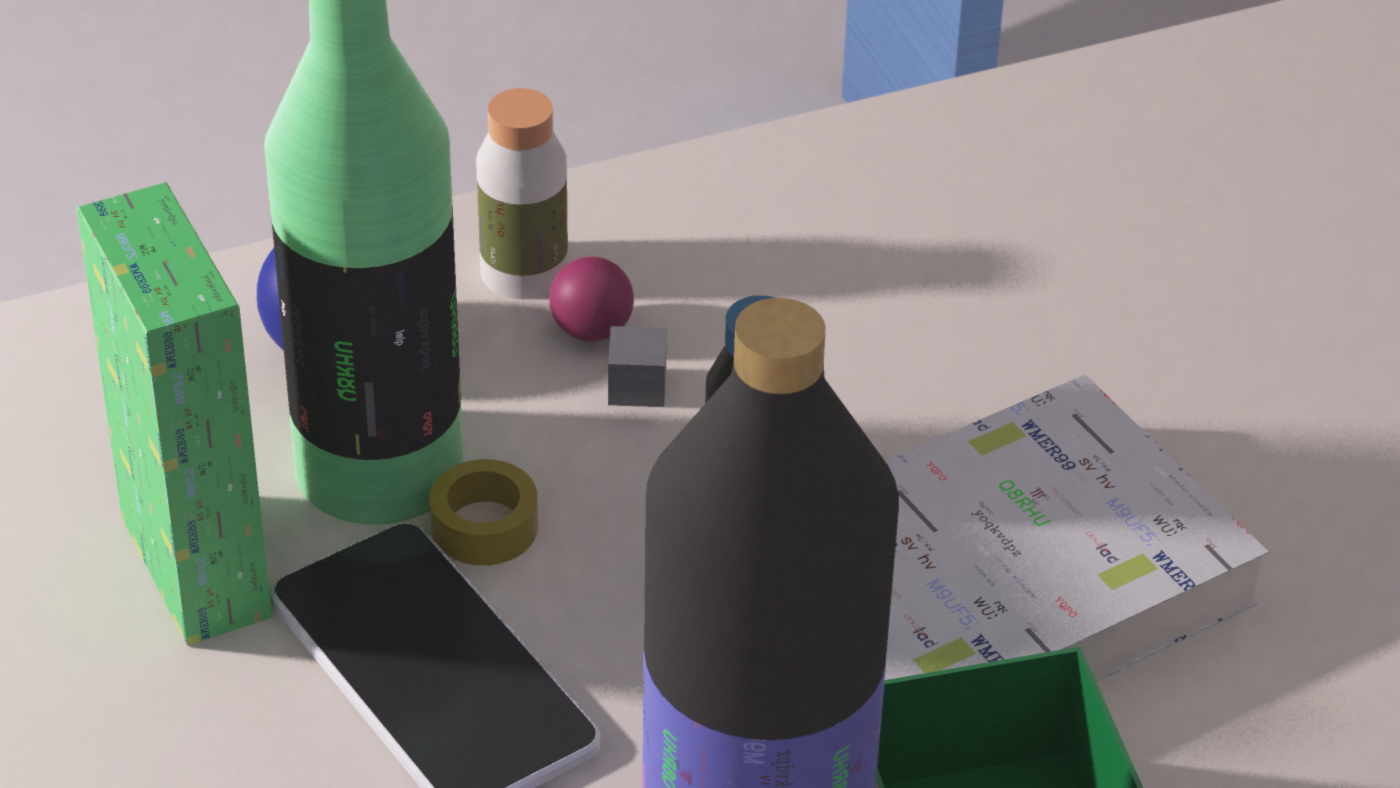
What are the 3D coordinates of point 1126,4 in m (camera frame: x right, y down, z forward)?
(0.420, -0.384, 3.192)

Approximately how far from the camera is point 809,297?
155.4cm

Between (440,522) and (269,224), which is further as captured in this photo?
(269,224)

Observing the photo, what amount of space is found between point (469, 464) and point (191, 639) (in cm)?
14.8

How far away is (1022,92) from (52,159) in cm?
151.6

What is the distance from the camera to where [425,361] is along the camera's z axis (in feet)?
4.540

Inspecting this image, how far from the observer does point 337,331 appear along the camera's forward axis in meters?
1.360

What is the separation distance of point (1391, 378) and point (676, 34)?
169.4 cm

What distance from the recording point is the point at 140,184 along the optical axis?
296.0 cm

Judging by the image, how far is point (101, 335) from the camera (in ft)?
4.422

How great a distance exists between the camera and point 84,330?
152.7 cm

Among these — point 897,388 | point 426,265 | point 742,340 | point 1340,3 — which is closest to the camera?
point 742,340

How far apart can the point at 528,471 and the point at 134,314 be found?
0.251 meters

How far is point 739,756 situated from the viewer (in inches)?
45.36

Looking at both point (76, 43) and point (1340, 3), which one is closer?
point (1340, 3)

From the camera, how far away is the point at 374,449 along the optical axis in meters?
1.405

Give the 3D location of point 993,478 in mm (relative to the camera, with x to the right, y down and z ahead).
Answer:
(128, 37, 1418)

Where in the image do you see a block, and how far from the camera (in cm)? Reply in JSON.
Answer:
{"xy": [637, 366], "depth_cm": 147.9}
